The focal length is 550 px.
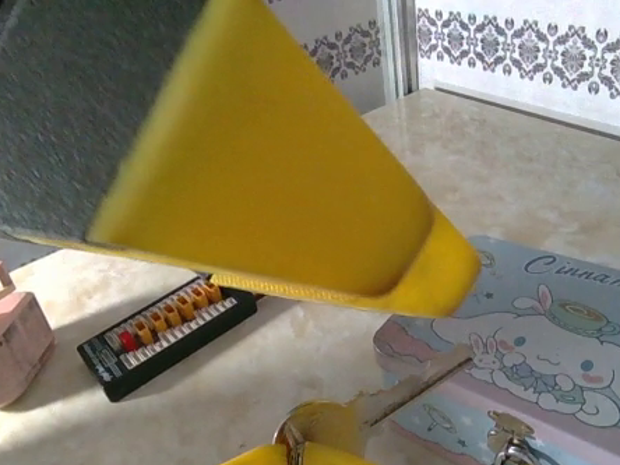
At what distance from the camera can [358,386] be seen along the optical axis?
15.33 inches

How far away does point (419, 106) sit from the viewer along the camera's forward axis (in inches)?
30.99

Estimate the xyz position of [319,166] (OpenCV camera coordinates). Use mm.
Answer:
(1, -8, 65)

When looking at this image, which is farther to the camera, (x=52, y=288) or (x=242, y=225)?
(x=52, y=288)

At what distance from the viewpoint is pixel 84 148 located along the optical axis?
63mm

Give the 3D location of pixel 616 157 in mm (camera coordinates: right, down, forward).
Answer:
(316, -77, 582)

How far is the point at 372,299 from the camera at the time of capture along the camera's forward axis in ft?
0.239

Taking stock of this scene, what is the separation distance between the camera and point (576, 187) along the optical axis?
0.550 m

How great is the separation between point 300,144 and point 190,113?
1.3cm

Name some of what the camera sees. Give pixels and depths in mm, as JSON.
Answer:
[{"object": "pastel blue box", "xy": [580, 395], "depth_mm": 266}]

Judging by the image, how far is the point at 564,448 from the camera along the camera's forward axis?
256 millimetres

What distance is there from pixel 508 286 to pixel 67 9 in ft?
1.046

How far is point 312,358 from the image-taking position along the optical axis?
42.0cm

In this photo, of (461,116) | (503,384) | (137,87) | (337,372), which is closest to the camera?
(137,87)

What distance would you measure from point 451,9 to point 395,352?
59.7 cm

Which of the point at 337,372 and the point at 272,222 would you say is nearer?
the point at 272,222

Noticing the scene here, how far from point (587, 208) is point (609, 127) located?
0.539ft

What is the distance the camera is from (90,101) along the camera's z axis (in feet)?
0.206
